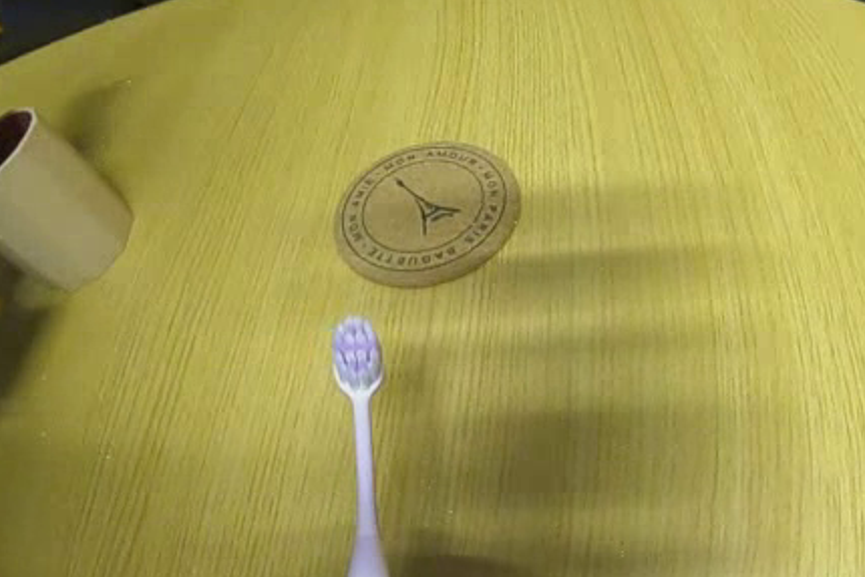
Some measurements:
Q: Hey, how wide's the round brown coaster? A rough figure will do. Answer in a sentence.
A: The round brown coaster is roughly 9 centimetres across.
Q: Length of the straight line joining the cup at [49, 212] and the toothbrush at [353, 342]? A rough figure will do. Answer in a sentence.
A: Measured point to point, the cup at [49, 212] and the toothbrush at [353, 342] are 24 centimetres apart.
Q: Find the distance between the round brown coaster and the camera. A rough figure will do. Answer in a sentence.
A: The z-distance from the camera to the round brown coaster is 31 centimetres.
